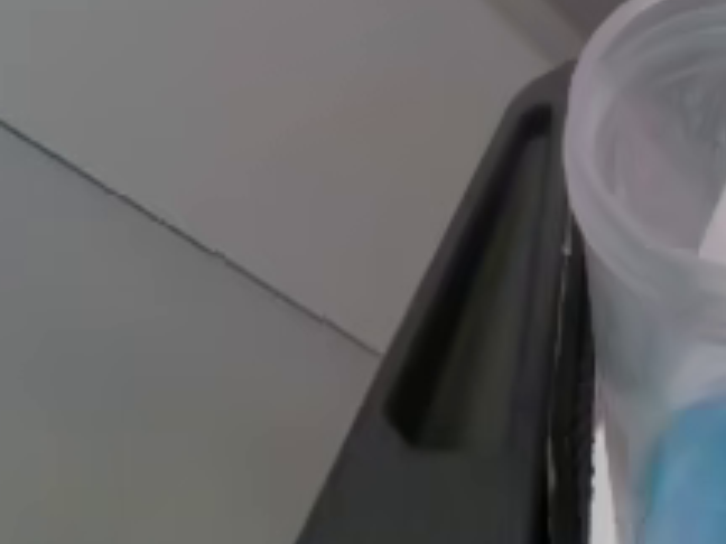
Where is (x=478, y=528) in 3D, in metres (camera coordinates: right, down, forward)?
(0.008, 0.017, 0.075)

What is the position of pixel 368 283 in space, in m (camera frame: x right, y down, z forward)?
(0.010, 0.011, 1.128)

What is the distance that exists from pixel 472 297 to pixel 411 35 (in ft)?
2.750

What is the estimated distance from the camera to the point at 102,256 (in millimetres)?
1064

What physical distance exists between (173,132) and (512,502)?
0.955 metres

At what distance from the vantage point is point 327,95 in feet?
3.159

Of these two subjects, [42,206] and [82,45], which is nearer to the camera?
[82,45]

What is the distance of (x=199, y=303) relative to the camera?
1.110 metres

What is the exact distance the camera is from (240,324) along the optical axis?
1130 millimetres

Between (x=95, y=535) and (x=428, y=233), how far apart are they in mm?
409

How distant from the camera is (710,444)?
0.103 metres

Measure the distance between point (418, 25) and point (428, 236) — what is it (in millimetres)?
242

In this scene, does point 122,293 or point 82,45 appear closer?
point 82,45

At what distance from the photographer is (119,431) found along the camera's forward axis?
1103mm

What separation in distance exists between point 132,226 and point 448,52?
0.342 m

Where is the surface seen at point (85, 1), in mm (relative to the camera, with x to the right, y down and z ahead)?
(-213, -216, 916)

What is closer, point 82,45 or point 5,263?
point 82,45

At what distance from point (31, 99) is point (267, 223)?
229 mm

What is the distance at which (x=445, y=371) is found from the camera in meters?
0.089

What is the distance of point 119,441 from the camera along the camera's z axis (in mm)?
1105

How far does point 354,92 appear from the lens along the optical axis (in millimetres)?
957
